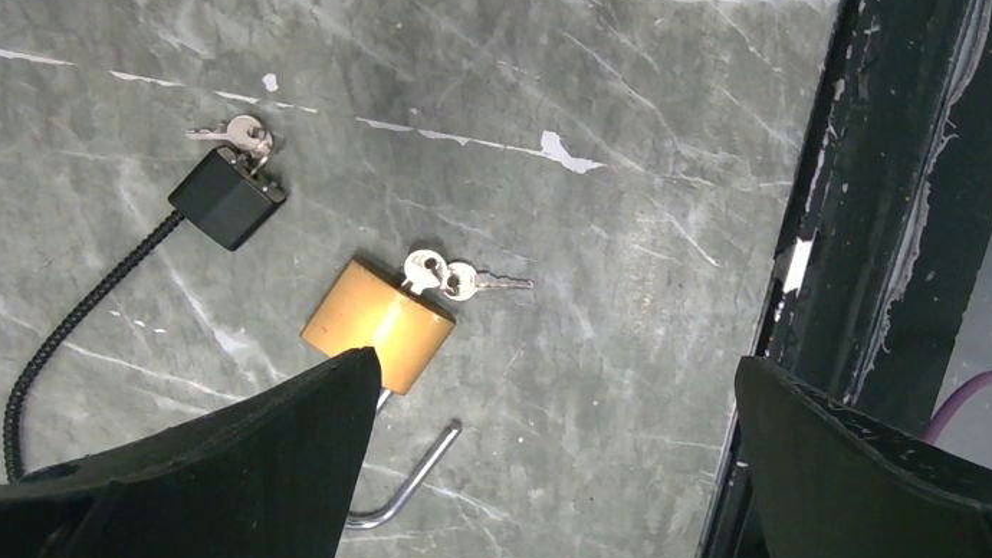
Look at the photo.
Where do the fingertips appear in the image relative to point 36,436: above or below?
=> above
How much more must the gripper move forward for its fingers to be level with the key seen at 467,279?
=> 0.117 metres
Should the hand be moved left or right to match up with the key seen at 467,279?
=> left
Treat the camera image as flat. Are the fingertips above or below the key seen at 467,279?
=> below
